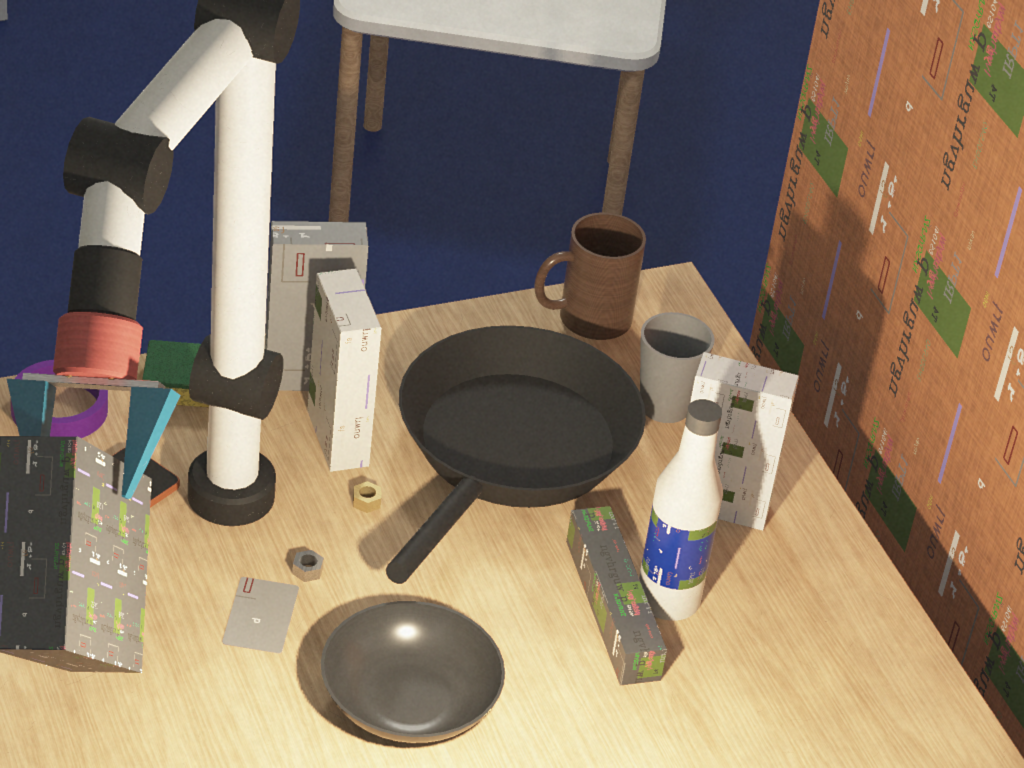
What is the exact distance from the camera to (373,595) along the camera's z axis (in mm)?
2471

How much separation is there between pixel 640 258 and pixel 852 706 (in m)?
0.545

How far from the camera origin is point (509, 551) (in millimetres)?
2532

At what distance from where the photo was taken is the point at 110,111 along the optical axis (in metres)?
4.154

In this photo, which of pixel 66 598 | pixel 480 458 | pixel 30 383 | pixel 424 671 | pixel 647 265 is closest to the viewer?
pixel 66 598

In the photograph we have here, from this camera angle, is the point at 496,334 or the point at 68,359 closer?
the point at 68,359

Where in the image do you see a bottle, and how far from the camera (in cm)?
(684, 519), 240.2 cm

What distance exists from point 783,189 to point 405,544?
0.686 metres

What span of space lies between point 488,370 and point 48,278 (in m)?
1.299

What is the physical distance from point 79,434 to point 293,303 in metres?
0.238

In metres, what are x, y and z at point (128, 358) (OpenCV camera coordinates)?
(-0.295, -0.020, 2.092)

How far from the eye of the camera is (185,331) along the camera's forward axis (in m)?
3.781

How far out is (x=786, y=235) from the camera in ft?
9.497

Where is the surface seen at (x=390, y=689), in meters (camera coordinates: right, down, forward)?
(-0.106, 0.268, 2.381)

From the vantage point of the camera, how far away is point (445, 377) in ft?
8.815

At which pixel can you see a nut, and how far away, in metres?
[367, 492], 2.565 metres

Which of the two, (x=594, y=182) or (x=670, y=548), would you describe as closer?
(x=670, y=548)

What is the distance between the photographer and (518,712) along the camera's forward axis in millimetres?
2381

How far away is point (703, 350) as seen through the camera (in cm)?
267.4
